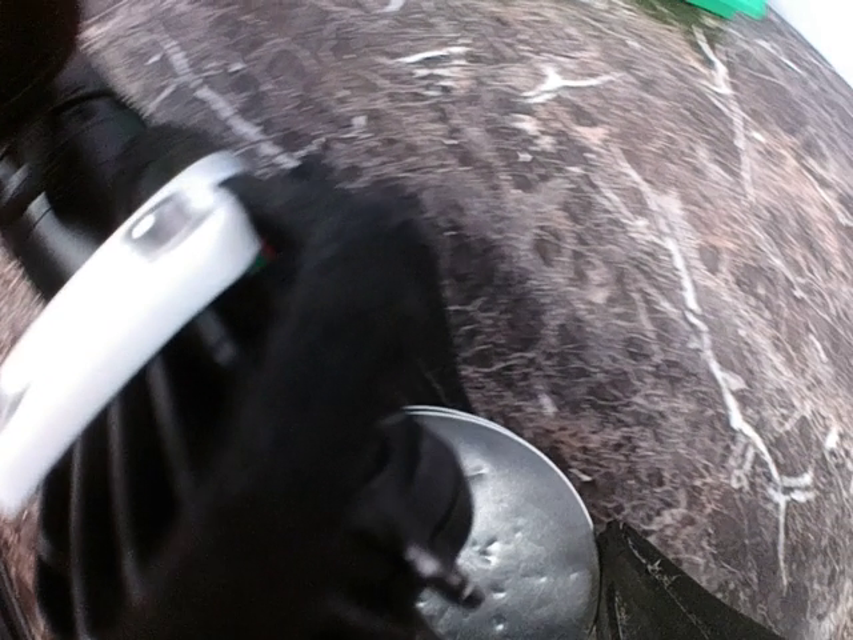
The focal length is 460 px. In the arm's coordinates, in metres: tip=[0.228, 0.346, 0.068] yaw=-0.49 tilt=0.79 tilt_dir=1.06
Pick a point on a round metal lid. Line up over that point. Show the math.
Round metal lid: at (531, 554)
Where the gripper would land: (414, 527)
Error right in the picture ~ 0.025 m
Error up in the picture ~ -0.002 m
Picture right, in the arm's axes = (cos(yaw), sin(yaw)) = (cos(-0.49), sin(-0.49)) = (0.882, -0.471)
Picture up, in the arm's axes = (-sin(yaw), cos(yaw)) = (0.471, 0.882)
Move = error right * picture right + error up * picture up = 0.025 * (0.882, -0.471) + (-0.002) * (0.471, 0.882) = (0.021, -0.014) m
Target = tip + move = (0.228, 0.346) + (0.021, -0.014) = (0.249, 0.332) m
Distance to move = sqrt(0.021**2 + (-0.014)**2) = 0.025 m
Lined up to begin with (within 0.02 m)? 0.025 >= 0.02, so no
